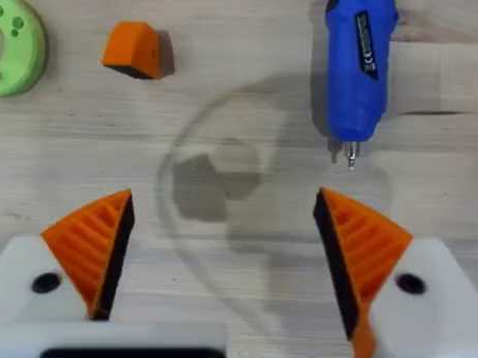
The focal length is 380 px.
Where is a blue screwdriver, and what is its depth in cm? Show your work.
Position in the image: (359, 62)
Endpoints: (327, 83), (386, 83)
Apparent span = 386 − 327 = 59 px
Actual span ≈ 4.4 cm
Depth = focal length × actual span ÷ apparent span = 380 × 4.4 ÷ 59 = 28.3 cm
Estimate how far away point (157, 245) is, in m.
0.360
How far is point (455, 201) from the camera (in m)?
0.341
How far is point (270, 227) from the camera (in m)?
0.352
